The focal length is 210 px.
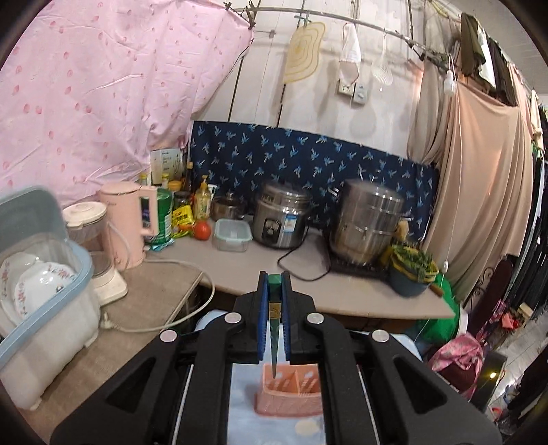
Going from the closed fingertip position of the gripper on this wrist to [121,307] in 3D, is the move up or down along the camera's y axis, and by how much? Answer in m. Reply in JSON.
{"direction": "down", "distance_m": 0.178}

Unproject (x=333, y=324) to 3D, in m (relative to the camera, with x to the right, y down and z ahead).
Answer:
(0.022, 0.038, 0.070)

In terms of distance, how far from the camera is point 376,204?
71.5cm

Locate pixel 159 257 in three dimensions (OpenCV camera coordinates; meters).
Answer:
(-0.390, 0.121, 0.628)

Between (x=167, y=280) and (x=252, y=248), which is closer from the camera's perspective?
(x=167, y=280)

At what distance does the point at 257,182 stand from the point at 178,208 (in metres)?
0.45

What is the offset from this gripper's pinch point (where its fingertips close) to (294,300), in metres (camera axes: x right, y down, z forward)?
(0.009, 0.001, -0.038)

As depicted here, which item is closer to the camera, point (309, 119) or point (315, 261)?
point (315, 261)

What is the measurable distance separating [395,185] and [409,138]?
34.5cm

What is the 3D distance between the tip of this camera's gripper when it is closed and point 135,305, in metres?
0.48

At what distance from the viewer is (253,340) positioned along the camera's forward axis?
0.07 m

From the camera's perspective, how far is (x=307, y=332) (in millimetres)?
73

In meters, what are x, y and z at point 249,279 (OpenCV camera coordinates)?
(-0.084, 0.193, 0.689)

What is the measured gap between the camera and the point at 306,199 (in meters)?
0.89

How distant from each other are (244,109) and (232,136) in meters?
0.20

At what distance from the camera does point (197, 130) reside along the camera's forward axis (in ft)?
3.44

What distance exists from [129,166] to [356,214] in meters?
0.90

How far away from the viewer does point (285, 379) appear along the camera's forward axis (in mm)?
318

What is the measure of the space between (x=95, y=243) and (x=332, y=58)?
138.8cm

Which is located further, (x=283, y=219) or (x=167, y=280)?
(x=283, y=219)

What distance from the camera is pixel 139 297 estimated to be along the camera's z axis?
446 mm

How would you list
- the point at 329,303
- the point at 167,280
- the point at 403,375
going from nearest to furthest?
the point at 403,375, the point at 167,280, the point at 329,303

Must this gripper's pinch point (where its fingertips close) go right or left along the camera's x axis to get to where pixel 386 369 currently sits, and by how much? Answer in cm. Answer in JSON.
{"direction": "right", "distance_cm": 3.3}

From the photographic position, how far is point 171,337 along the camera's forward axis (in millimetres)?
60

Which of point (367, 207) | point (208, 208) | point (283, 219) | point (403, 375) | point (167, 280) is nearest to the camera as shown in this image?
point (403, 375)

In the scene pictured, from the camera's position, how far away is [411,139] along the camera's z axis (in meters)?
1.02

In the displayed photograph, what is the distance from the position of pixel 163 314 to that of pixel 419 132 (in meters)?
1.47
